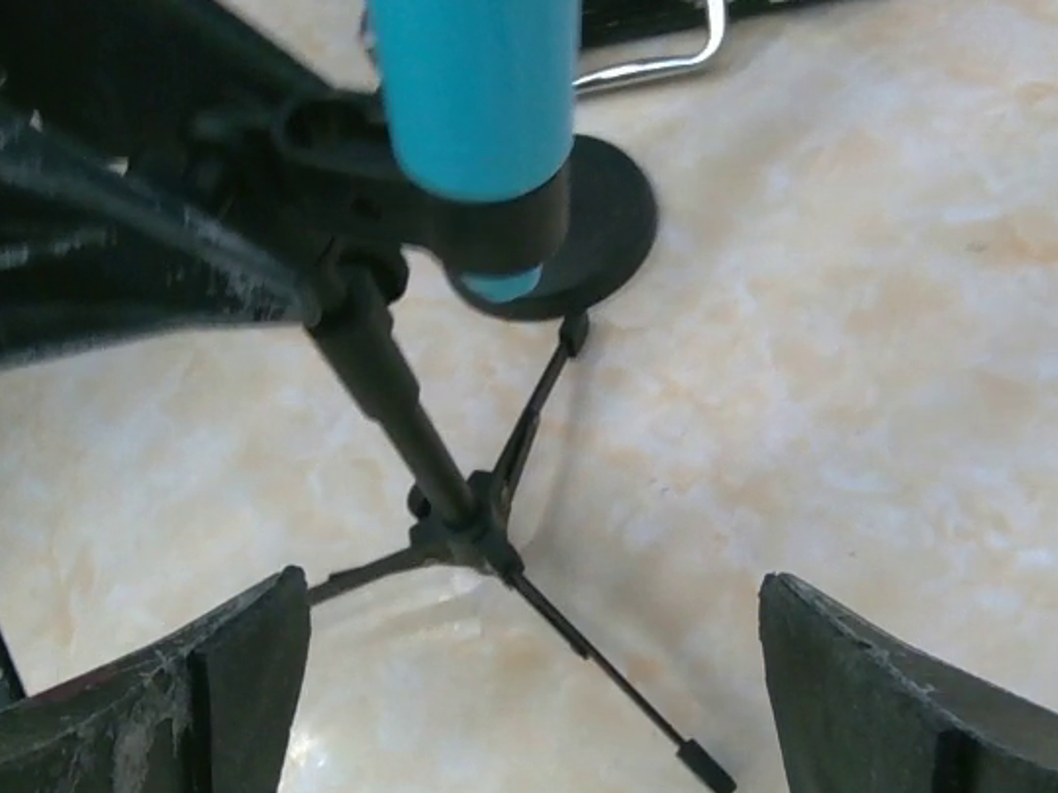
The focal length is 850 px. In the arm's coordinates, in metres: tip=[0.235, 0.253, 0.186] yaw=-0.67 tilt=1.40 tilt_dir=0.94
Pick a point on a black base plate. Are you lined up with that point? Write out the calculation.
Black base plate: pixel (600, 259)
Spot straight below the gripper: (651, 779)
Gap right in the picture ≈ -0.007 m
Gap up in the picture ≈ 0.225 m
Picture right, in the arm's axes = (cos(yaw), sin(yaw)) = (cos(-0.67), sin(-0.67)) = (0.784, -0.621)
Picture up, in the arm's axes = (-sin(yaw), cos(yaw)) = (0.621, 0.784)
Move = gap right × picture right + gap up × picture up = -0.007 × (0.784, -0.621) + 0.225 × (0.621, 0.784) = (0.134, 0.181) m
Target = tip + move = (0.235, 0.253) + (0.134, 0.181) = (0.369, 0.434) m
Length of the move = √(0.134² + 0.181²) = 0.225 m
Lined up (within 0.02 m)? 0.225 ≥ 0.02, so no
